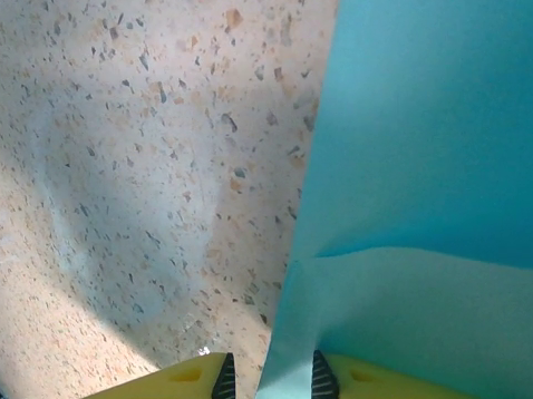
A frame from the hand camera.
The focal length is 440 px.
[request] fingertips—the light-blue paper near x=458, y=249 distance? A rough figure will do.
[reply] roughly 0.05 metres
